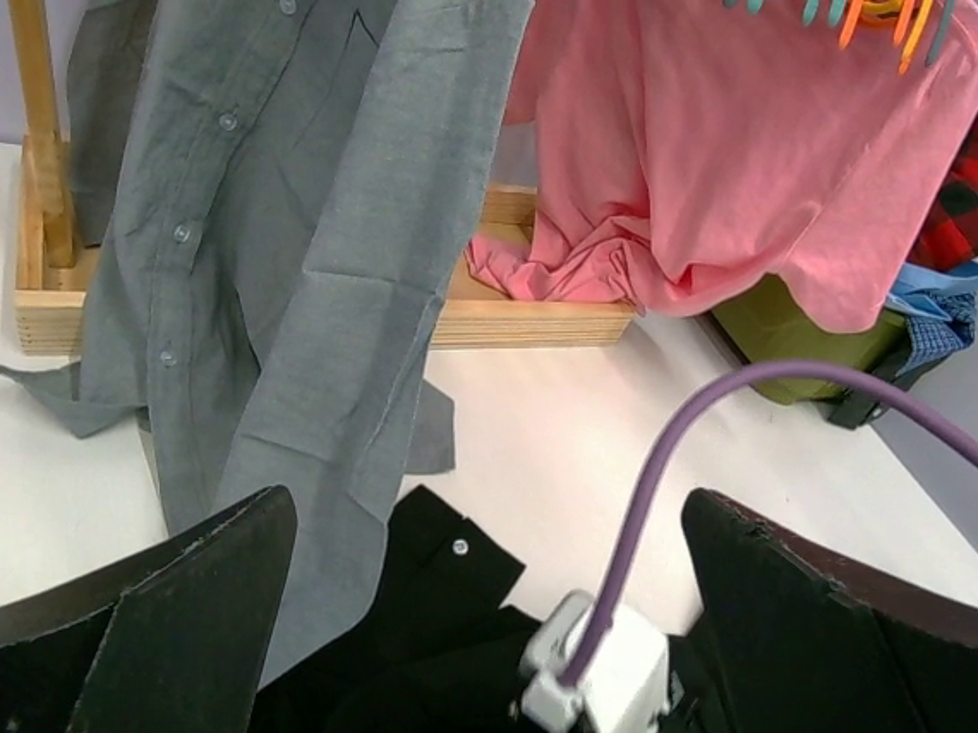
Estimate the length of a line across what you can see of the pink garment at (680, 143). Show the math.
Actual span ≈ 38.6 cm
Endpoints: (536, 129), (945, 170)
Apparent span = √((945 - 536)² + (170 - 129)²) = 411 px
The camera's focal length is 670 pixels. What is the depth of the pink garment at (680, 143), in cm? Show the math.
Depth = focal length · actual span / apparent span = 670 · 38.6 / 411 = 62.9 cm
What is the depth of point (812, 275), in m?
0.574
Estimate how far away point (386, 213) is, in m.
0.326
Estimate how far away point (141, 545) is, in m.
0.439
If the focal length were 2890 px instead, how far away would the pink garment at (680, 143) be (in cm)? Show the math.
Depth = focal length · actual span / apparent span = 2890 · 38.6 / 411 = 271.4 cm
